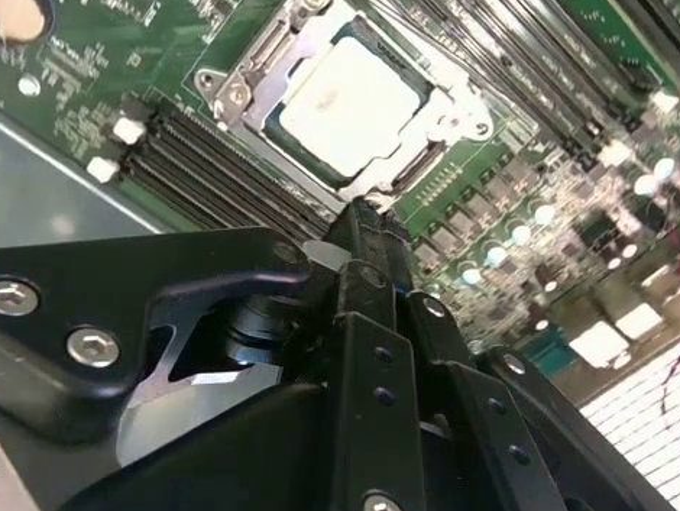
I'm wondering how far the cpu cover at pixel (457, 112) is from the spot at pixel (375, 197).
A: 0.047 meters
B: 0.022 meters
-> A
Between the cpu cover at pixel (457, 112) and the spot at pixel (90, 401), which is at greater depth?
A: the cpu cover at pixel (457, 112)
B: the spot at pixel (90, 401)
-> A
the depth at the spot at pixel (476, 280)?
A: 0.258 meters
B: 0.131 meters
C: 0.067 meters
-> A
What's the camera's distance to the spot at pixel (375, 197)?
A: 0.147 meters
B: 0.239 meters
-> B
So how far away from us is the spot at pixel (158, 206) in this picture?
A: 0.117 meters
B: 0.245 meters
-> B
Can you measure the spot at pixel (446, 288) to the spot at pixel (476, 280)?
A: 0.028 meters
B: 0.078 meters
C: 0.047 meters
D: 0.017 meters
-> D
